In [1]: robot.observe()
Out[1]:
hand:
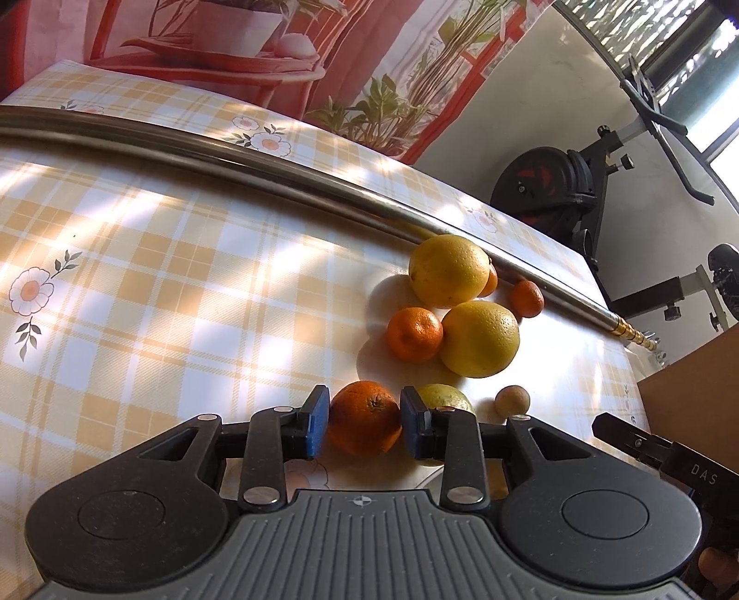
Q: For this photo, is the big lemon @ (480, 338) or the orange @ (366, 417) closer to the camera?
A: The orange.
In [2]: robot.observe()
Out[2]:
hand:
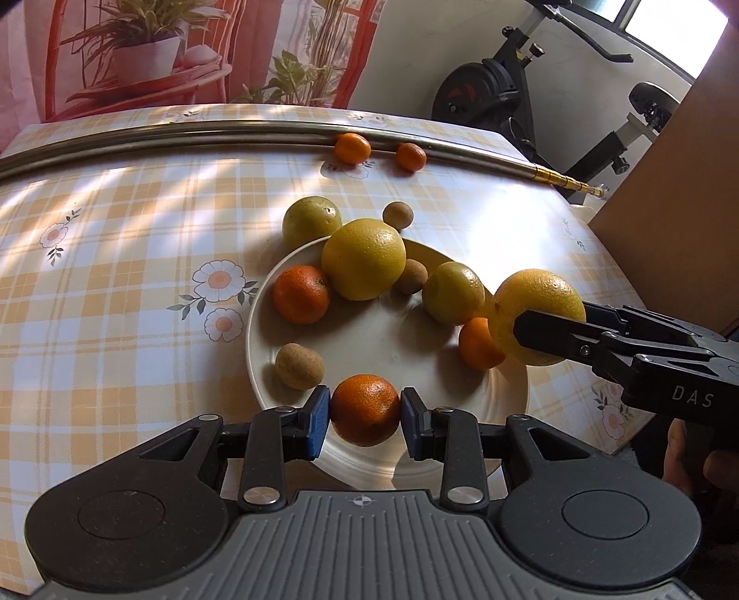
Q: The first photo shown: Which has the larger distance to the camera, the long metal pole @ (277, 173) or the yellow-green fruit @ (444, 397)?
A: The long metal pole.
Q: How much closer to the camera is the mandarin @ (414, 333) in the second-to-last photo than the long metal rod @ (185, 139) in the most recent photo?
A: 9.7 cm.
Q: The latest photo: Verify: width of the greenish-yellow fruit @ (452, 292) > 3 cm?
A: Yes.
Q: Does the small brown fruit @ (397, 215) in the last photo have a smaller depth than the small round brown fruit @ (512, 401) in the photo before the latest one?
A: No.
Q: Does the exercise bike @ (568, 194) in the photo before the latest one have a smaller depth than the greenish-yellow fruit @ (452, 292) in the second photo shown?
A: No.
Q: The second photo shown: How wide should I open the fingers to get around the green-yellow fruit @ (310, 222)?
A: 4.5 cm.
